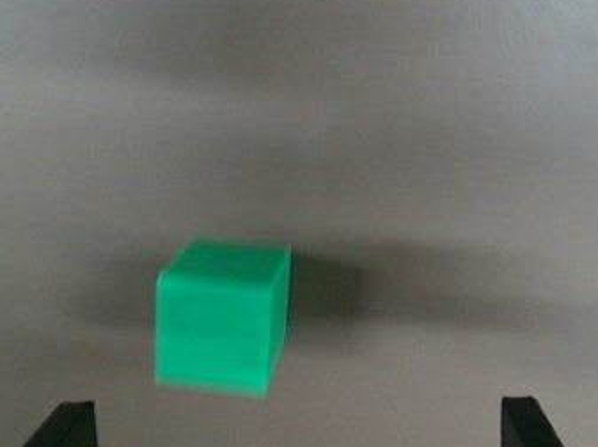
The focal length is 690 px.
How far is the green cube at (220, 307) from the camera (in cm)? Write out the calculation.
Real size ≈ 4.7 cm
Opposite edges: (213, 387), (227, 242)
Apparent size = sqrt((227 - 213)^2 + (387 - 242)^2) = 146 px
Distance = focal length * real size / apparent size = 690 * 4.7 / 146 = 22.2 cm
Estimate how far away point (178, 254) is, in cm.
22.2
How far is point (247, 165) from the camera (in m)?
0.227
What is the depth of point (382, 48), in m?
0.214
